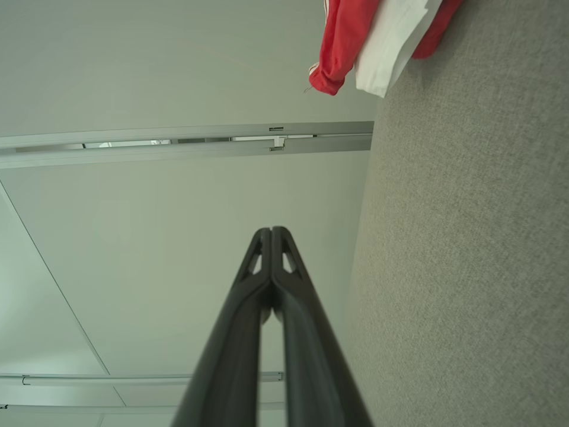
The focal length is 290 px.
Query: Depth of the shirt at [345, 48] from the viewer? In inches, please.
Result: Approximately 7.6 in.
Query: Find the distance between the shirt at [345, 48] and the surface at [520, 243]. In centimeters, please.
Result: Approximately 15.0 cm.
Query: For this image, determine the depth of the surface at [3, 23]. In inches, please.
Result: Approximately 15.0 in.
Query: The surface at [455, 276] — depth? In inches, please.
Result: Approximately 7.4 in.
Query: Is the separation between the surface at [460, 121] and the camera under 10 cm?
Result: Nope.
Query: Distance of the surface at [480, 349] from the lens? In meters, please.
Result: Approximately 0.171 m.
